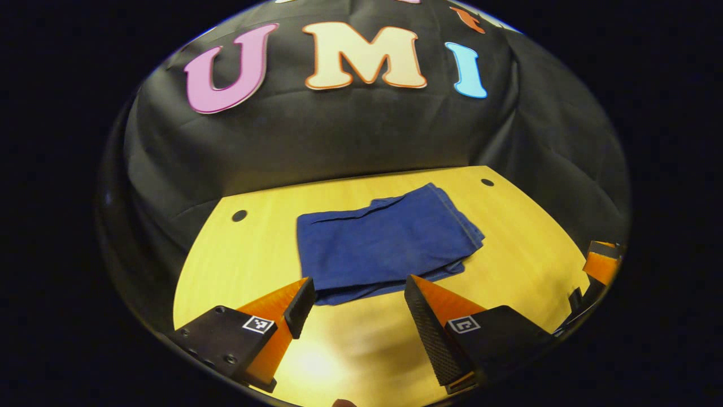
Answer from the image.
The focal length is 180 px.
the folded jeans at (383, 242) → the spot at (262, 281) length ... 23.7 cm
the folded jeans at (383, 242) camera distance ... 31.4 cm
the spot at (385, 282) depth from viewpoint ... 24.3 cm
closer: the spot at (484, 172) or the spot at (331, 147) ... the spot at (331, 147)
